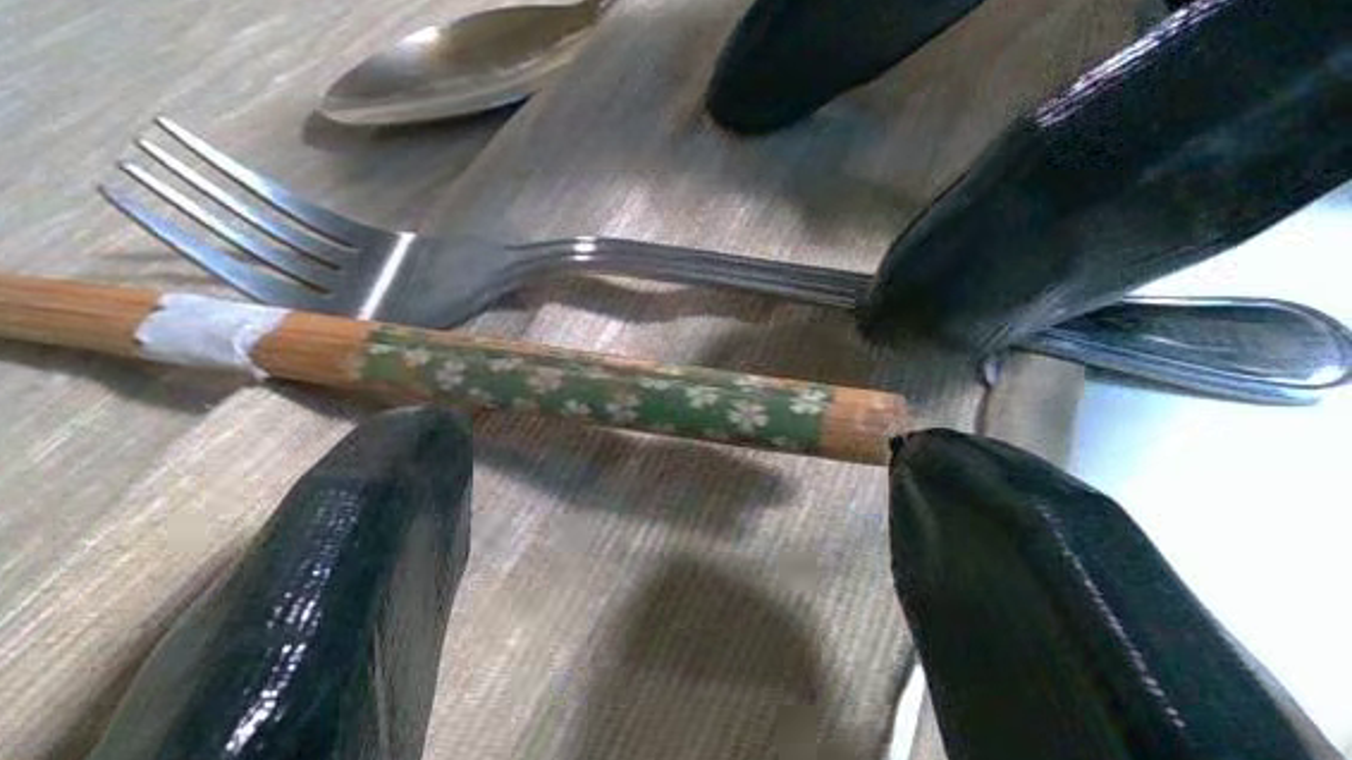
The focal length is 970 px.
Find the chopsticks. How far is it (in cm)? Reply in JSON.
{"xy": [541, 374], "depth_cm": 12.5}
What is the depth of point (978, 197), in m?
0.11
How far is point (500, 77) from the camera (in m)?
0.22
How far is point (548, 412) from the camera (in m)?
0.13
